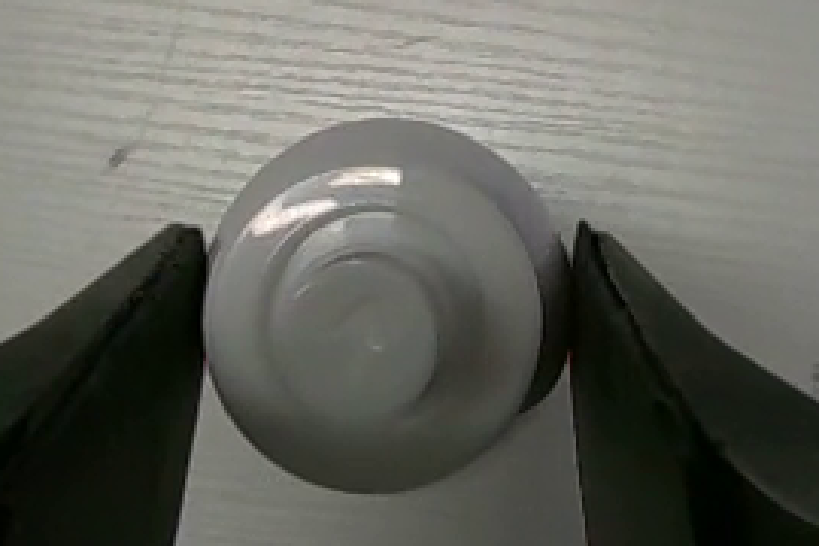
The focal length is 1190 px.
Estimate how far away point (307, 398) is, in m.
0.116
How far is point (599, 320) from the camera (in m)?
0.117
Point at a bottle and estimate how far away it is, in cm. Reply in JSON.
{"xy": [389, 262], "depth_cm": 11.6}
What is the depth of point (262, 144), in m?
0.257
